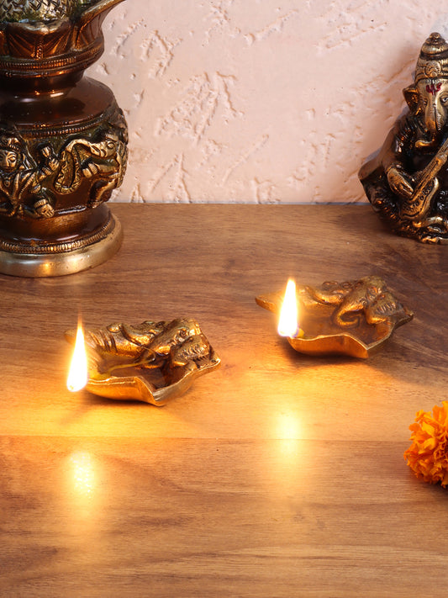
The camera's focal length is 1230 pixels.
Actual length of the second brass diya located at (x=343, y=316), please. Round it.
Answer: roughly 8 cm
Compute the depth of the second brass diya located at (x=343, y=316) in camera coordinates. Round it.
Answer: roughly 65 cm
